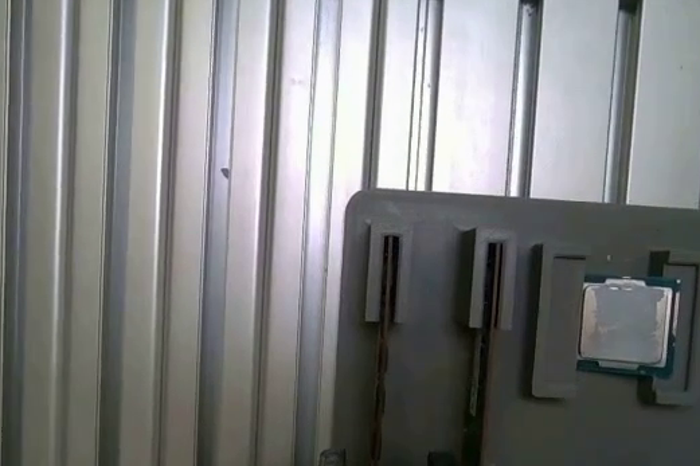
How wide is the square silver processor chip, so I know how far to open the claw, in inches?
1.3 in
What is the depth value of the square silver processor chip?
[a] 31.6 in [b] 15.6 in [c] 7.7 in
[c] 7.7 in
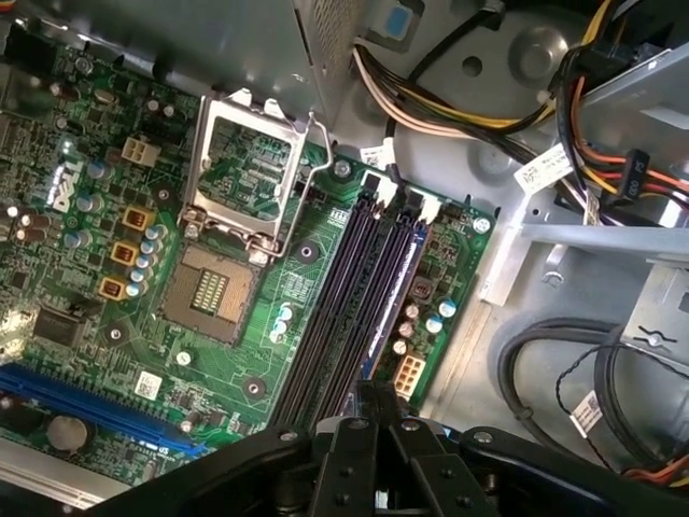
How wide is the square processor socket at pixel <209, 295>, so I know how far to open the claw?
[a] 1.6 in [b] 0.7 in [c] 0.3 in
[a] 1.6 in
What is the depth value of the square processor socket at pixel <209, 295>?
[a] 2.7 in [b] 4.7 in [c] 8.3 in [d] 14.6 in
[c] 8.3 in
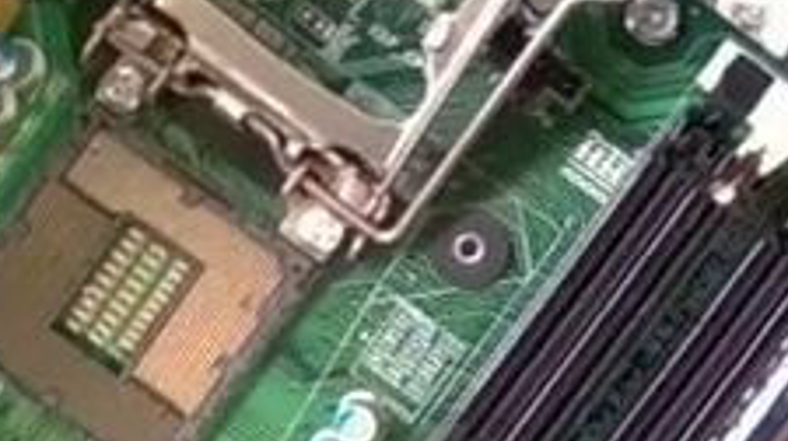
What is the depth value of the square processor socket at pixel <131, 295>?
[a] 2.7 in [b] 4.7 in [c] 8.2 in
[c] 8.2 in
